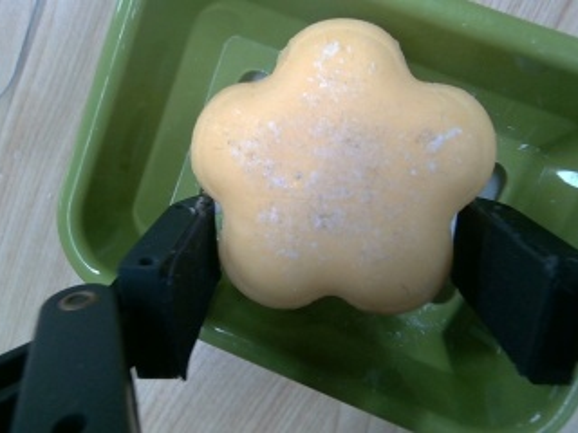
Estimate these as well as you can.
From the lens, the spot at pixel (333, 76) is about 6.7 centimeters away.
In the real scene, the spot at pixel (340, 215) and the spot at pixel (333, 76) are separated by 2.4 centimeters, point to point.
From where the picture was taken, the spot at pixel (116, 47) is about 8.7 centimeters away.
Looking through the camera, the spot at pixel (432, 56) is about 9.2 centimeters away.
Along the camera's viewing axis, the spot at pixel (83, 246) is 9.5 centimeters out.
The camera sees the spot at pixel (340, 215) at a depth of 6.9 centimeters.
